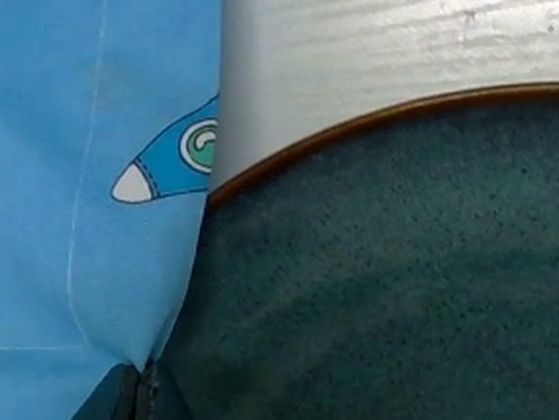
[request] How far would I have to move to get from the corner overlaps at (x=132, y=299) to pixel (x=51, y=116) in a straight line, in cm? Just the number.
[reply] 4.8
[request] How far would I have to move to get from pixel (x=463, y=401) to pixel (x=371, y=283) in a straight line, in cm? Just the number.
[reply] 3.1
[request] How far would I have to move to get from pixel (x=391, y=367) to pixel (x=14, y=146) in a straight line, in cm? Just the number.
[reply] 10.0
